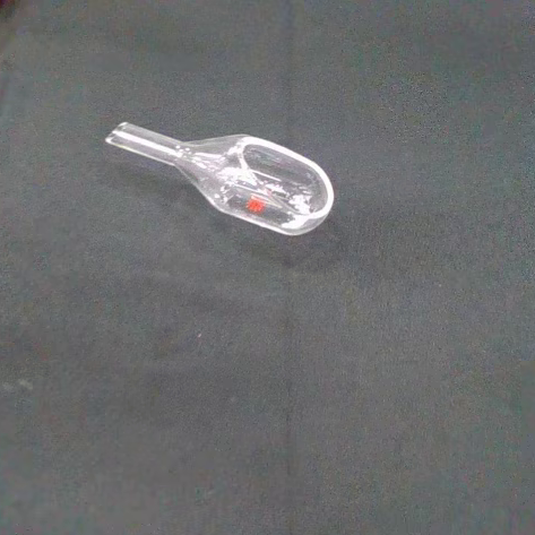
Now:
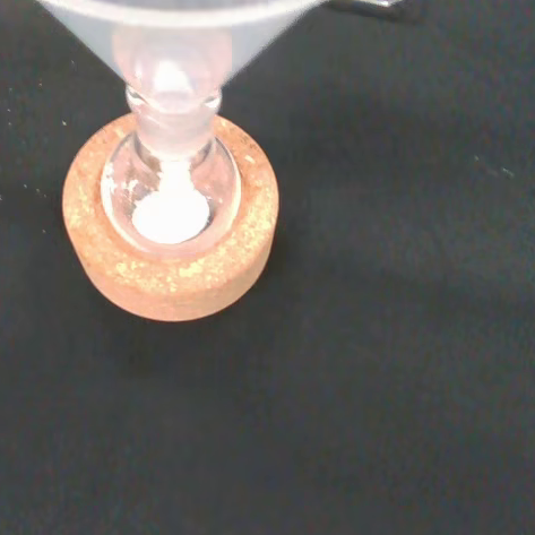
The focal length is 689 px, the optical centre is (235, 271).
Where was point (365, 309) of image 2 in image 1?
out of view
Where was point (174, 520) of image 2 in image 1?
out of view
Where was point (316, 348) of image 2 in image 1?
out of view
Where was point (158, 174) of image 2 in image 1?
out of view
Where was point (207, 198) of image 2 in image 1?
out of view
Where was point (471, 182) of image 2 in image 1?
out of view
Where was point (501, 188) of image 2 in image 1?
[13, 405]
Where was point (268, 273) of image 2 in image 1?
out of view
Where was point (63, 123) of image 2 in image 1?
out of view
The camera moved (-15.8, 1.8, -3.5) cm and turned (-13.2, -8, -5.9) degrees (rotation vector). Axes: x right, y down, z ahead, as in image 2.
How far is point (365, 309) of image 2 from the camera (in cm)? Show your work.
In image 1: out of view, so can't triangulate
Depth by eye: about 27.2 cm
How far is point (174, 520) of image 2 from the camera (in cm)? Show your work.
In image 1: out of view, so can't triangulate
Depth by eye: about 23.8 cm
